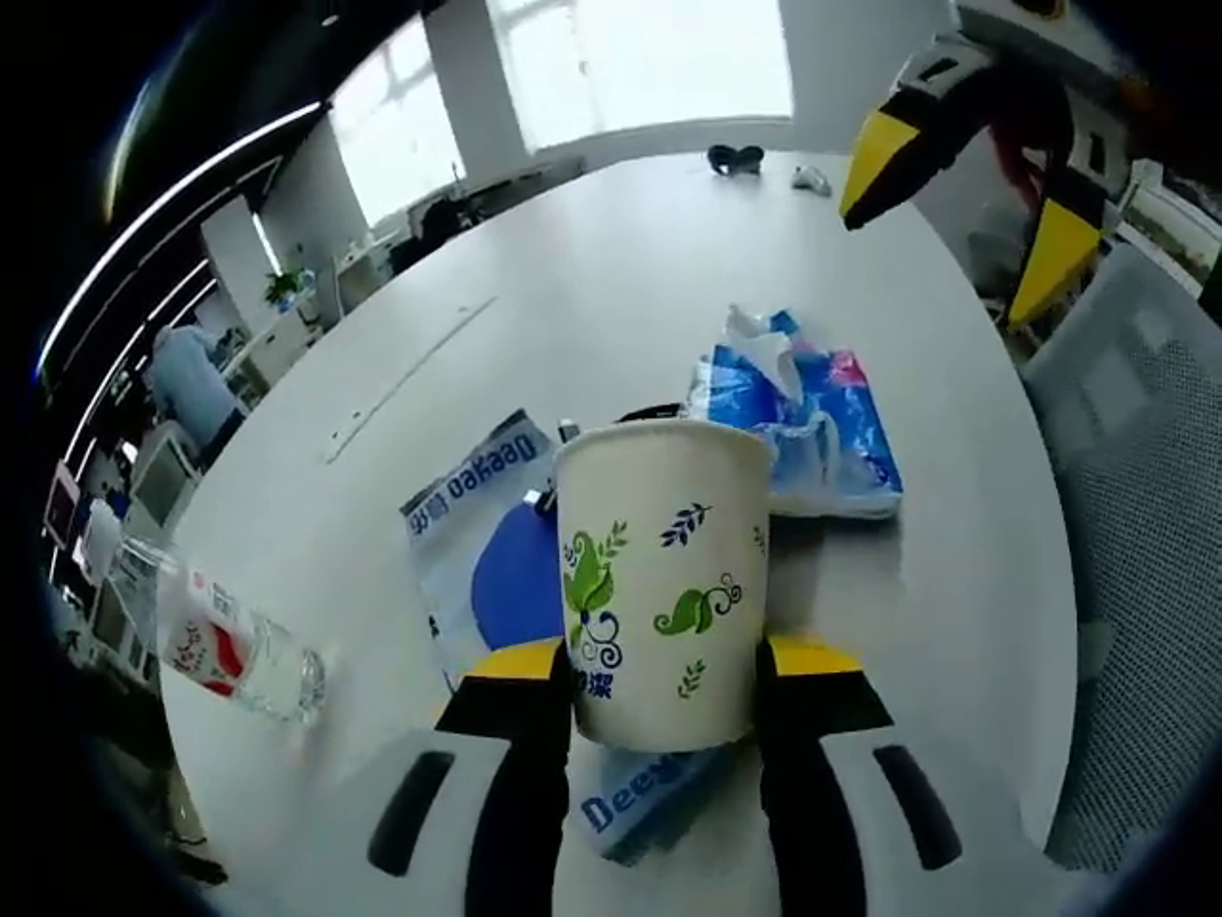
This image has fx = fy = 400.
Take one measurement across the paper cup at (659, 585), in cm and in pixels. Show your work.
Actual size: about 5.3 cm
Edges: (562, 585), (764, 585)
Size in the image = 764 - 562 = 202 px
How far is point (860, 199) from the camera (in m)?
0.094
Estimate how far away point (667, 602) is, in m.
0.088
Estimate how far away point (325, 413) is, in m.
0.380
